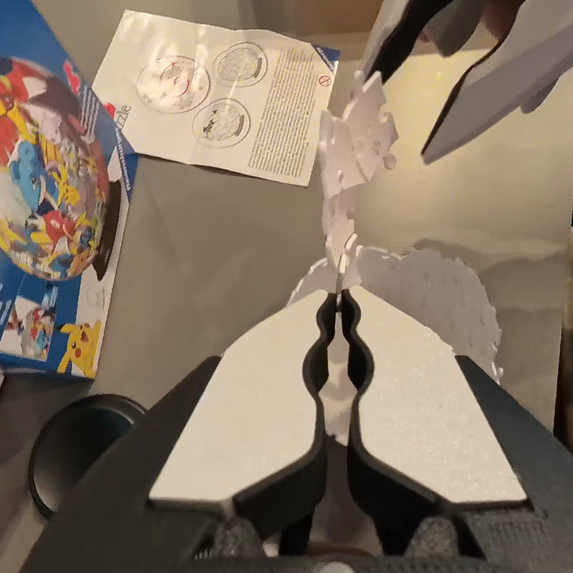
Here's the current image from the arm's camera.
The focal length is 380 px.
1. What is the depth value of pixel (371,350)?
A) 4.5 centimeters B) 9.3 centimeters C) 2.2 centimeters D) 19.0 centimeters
B
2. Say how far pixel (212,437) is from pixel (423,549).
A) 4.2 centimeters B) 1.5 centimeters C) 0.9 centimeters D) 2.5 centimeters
A
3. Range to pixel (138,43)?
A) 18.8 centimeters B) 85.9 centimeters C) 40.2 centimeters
C
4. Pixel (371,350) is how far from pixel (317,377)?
1.6 centimeters.
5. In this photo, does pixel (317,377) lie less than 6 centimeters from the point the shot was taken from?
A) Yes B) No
B
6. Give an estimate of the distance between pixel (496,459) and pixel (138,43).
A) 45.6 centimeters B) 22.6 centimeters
A
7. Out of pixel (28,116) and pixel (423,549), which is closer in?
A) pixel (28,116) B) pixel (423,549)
B
